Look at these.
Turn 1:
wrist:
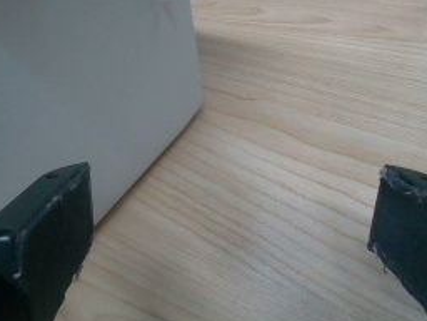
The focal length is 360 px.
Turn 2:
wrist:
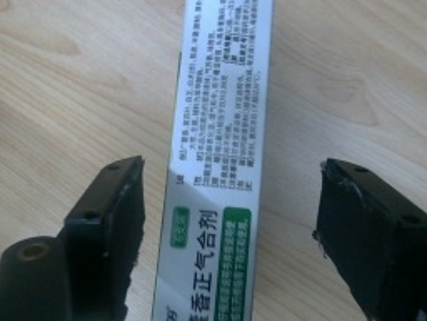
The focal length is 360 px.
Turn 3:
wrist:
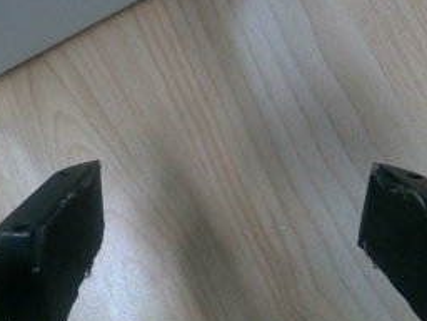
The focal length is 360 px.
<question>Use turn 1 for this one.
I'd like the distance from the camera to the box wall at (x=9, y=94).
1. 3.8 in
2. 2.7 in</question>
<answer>1</answer>
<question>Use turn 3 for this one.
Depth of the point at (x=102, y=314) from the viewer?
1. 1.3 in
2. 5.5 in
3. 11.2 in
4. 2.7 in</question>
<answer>2</answer>
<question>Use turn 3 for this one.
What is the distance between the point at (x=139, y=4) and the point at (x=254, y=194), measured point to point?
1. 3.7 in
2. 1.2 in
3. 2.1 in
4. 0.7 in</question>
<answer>1</answer>
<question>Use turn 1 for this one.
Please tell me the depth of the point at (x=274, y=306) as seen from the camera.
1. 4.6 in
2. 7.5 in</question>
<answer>1</answer>
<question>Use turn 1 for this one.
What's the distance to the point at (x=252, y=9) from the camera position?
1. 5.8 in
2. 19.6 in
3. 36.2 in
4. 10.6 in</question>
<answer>4</answer>
